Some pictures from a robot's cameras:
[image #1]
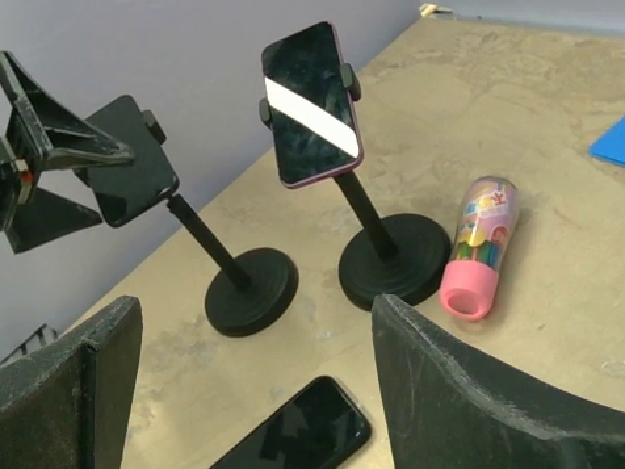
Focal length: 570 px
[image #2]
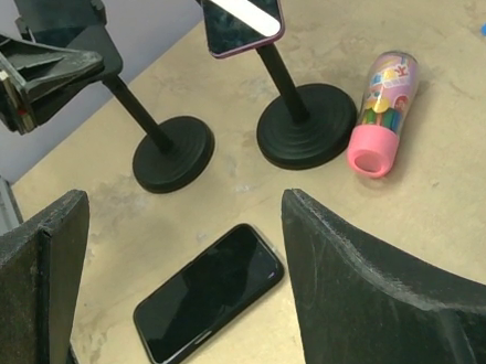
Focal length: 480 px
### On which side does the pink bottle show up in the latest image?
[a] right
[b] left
[a] right

